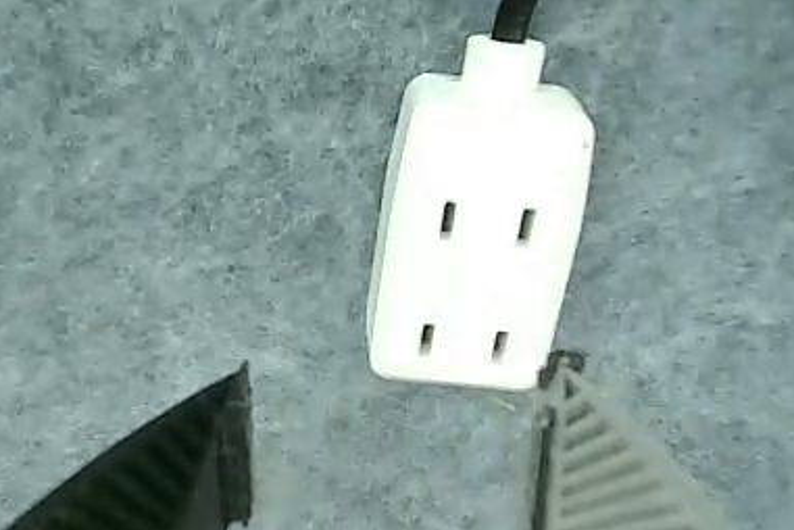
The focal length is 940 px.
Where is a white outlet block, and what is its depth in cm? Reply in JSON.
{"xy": [482, 234], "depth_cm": 14.4}
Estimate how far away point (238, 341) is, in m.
0.178
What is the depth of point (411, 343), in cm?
15.4
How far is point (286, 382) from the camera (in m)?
0.182
